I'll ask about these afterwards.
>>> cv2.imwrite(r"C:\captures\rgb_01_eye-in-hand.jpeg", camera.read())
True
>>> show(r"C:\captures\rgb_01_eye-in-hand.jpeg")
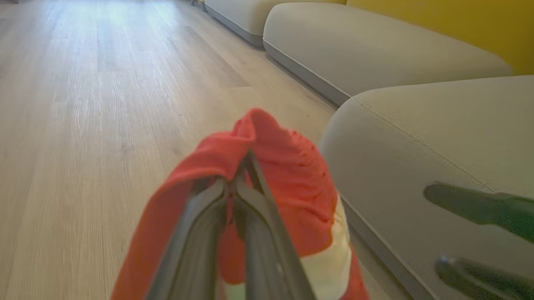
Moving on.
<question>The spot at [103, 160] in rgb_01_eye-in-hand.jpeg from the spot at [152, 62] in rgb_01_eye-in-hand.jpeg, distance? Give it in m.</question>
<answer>The direct distance between the spot at [103, 160] in rgb_01_eye-in-hand.jpeg and the spot at [152, 62] in rgb_01_eye-in-hand.jpeg works out to 0.88 metres.</answer>
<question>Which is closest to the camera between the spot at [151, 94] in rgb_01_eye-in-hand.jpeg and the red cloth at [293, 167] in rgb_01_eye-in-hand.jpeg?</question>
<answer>Of the spot at [151, 94] in rgb_01_eye-in-hand.jpeg and the red cloth at [293, 167] in rgb_01_eye-in-hand.jpeg, the shallower in depth is the red cloth at [293, 167] in rgb_01_eye-in-hand.jpeg.</answer>
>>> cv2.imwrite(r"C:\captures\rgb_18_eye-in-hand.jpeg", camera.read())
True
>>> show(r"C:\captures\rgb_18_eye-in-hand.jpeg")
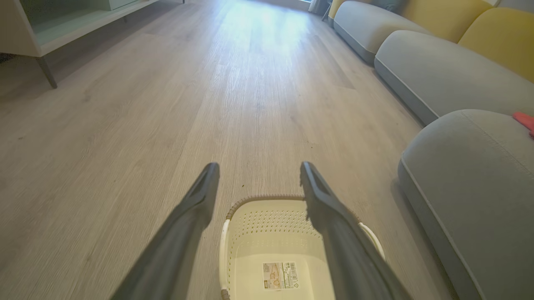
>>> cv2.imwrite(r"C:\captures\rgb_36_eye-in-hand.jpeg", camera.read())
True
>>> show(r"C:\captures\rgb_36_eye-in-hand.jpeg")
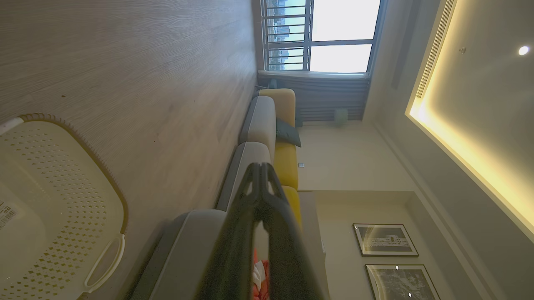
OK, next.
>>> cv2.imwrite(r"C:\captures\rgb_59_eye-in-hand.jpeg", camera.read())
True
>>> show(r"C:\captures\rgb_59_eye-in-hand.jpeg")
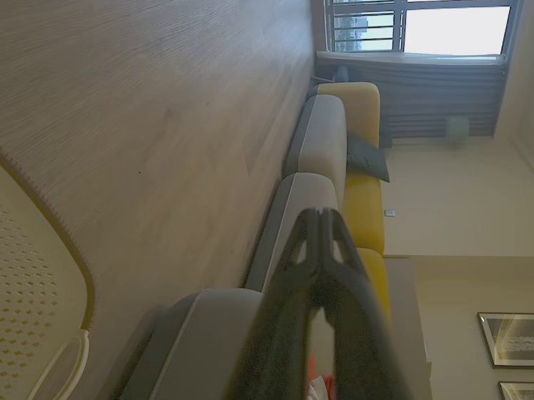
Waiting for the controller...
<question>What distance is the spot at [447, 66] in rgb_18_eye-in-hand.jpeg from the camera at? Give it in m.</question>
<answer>The range from the camera to the spot at [447, 66] in rgb_18_eye-in-hand.jpeg is 1.01 metres.</answer>
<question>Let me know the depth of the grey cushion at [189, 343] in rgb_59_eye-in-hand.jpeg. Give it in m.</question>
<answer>From the lens, the grey cushion at [189, 343] in rgb_59_eye-in-hand.jpeg is about 0.76 metres away.</answer>
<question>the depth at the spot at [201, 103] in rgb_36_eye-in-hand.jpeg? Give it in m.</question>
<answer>From where the picture was taken, the spot at [201, 103] in rgb_36_eye-in-hand.jpeg is about 1.22 metres away.</answer>
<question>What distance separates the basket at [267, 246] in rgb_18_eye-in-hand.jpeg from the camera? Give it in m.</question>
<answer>The basket at [267, 246] in rgb_18_eye-in-hand.jpeg lies at roughly 0.50 metres from the camera.</answer>
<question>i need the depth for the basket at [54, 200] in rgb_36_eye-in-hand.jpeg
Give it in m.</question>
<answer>The camera is separated from the basket at [54, 200] in rgb_36_eye-in-hand.jpeg by 0.40 metres.</answer>
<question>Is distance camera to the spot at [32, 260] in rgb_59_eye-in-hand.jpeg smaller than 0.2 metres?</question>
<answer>no</answer>
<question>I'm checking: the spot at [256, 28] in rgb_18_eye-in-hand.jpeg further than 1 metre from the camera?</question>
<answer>yes</answer>
